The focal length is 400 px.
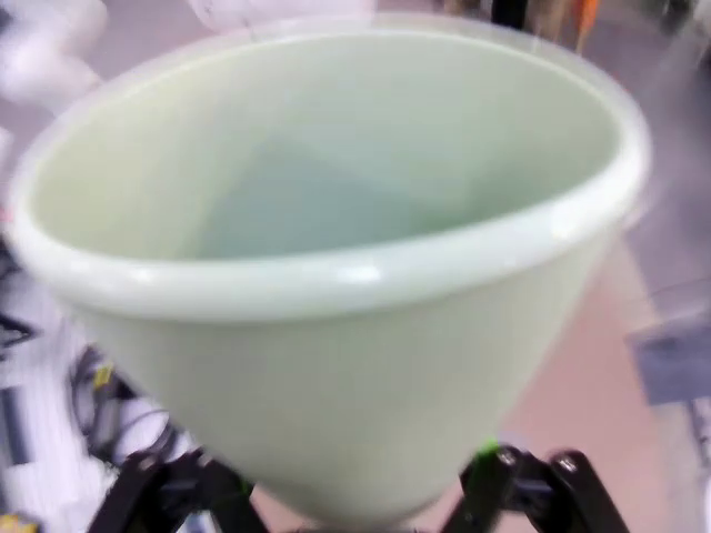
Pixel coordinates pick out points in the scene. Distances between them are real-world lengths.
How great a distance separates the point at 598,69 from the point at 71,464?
9.753 ft

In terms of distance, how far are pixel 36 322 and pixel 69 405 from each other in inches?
7.26

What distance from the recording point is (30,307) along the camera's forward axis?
602mm

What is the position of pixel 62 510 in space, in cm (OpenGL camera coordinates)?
(-51.3, -39.7, -48.6)

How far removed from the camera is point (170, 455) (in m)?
0.548

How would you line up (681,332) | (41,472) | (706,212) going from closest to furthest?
(41,472)
(681,332)
(706,212)

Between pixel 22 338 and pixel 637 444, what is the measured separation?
1.000m

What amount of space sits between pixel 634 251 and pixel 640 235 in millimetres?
106

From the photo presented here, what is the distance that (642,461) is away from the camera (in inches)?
17.72

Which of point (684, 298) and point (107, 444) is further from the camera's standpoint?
point (684, 298)

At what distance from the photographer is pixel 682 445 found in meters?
0.917

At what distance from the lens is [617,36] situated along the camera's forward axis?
2.199 meters

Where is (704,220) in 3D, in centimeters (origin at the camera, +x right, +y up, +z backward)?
(191.8, 34.1, -162.9)

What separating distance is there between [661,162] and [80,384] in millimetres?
2610

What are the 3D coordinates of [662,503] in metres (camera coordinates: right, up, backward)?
(0.472, -0.343, -0.428)

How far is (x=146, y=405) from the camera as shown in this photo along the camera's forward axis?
57.1 cm

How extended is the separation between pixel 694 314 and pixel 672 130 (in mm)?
1285

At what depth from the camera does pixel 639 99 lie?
1935mm

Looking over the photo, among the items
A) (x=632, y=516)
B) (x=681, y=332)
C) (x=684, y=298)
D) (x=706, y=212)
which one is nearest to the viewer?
(x=632, y=516)

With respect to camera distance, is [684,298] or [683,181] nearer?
[684,298]

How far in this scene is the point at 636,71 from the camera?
205.3 centimetres

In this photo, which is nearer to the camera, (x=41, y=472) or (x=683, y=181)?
(x=41, y=472)

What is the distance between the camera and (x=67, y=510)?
0.486m
